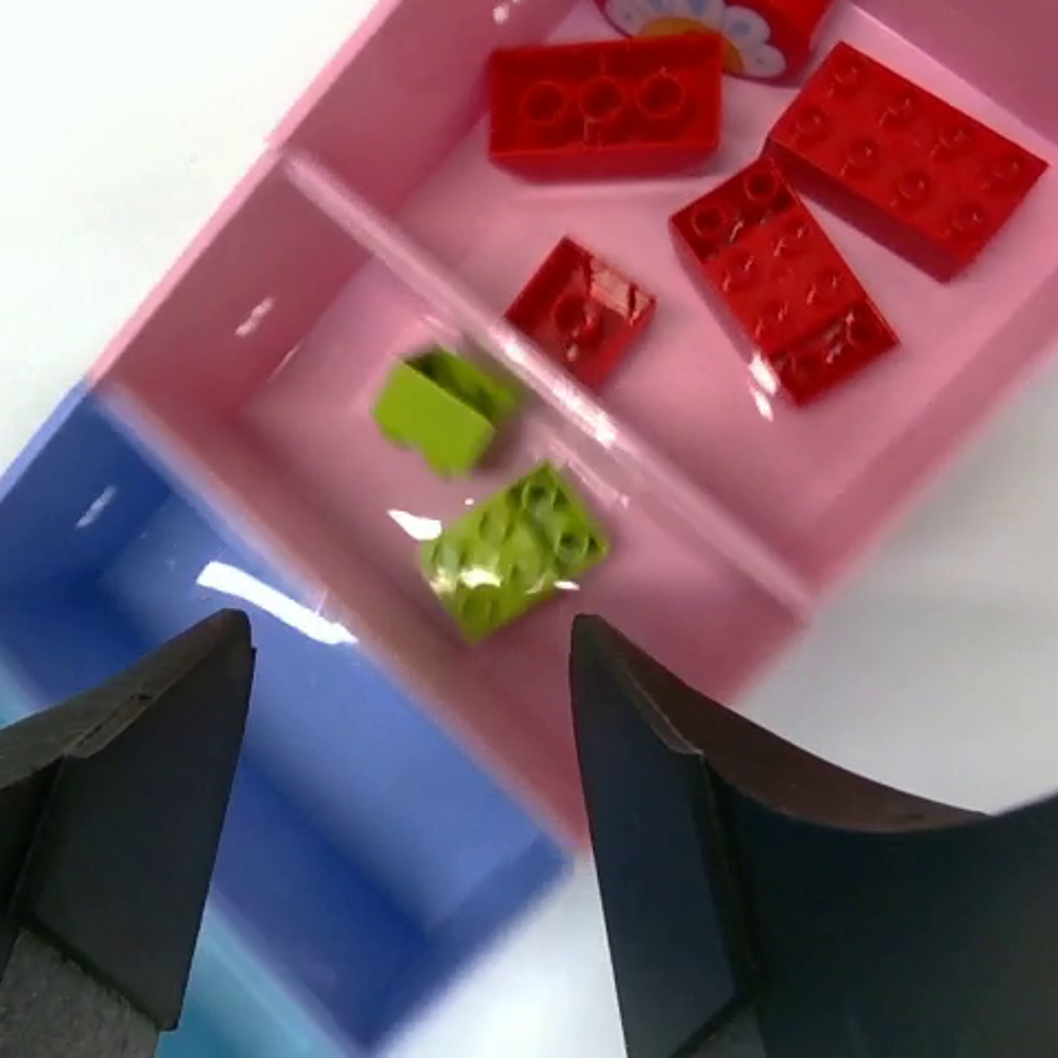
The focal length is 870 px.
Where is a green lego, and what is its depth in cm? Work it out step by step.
Pixel: (532, 538)
Endpoints: (442, 599), (583, 505)
Size in pixels = √((583 - 442)² + (599 - 505)²) = 169 px
Real size ≈ 4.8 cm
Depth = focal length · real size / size in pixels = 870 · 4.8 / 169 = 24.7 cm
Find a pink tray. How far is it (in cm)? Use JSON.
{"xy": [373, 236], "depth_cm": 20.4}
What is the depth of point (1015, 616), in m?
0.237
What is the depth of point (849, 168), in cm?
22.5
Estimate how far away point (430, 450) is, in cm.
24.5
